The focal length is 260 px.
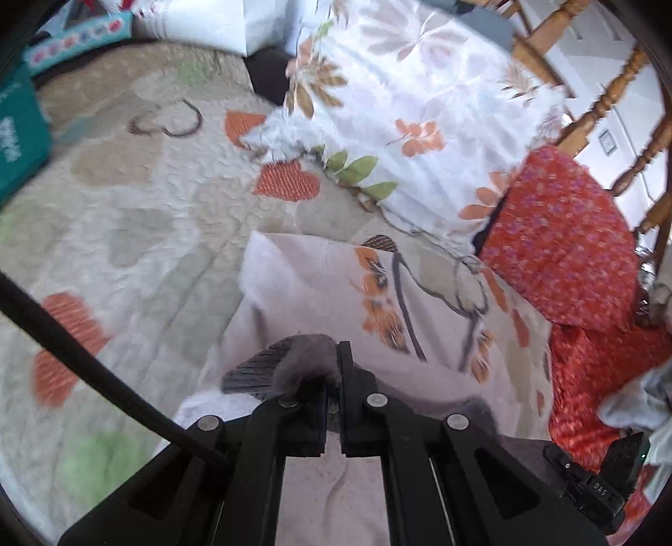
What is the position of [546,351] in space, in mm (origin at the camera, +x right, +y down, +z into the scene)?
(564, 188, 488)

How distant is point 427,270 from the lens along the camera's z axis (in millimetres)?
364

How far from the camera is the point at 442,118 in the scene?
0.975 feet

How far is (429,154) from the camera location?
0.321m

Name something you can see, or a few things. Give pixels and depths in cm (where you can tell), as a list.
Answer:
- teal box [16, 139]
- grey hem [293, 365]
- floral pillow [420, 105]: 29.6 cm
- red flowered cover [558, 243]
- pale lilac sweater [269, 303]: 21.4 cm

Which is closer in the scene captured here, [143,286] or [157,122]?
[143,286]

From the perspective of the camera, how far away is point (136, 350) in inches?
5.53

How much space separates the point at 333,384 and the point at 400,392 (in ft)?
0.570

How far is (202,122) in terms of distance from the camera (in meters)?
0.278

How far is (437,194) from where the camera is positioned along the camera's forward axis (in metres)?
0.352

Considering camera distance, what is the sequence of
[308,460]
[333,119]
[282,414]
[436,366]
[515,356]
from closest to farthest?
[282,414]
[308,460]
[436,366]
[333,119]
[515,356]

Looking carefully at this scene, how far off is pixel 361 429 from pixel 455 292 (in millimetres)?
359

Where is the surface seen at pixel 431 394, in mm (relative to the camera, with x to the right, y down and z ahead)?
(106, 122, 243)

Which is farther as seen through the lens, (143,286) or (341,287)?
(341,287)

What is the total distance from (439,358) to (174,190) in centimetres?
34.6

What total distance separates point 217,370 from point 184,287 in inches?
2.88

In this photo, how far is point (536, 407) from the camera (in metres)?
0.364

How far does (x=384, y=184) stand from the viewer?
0.352 metres
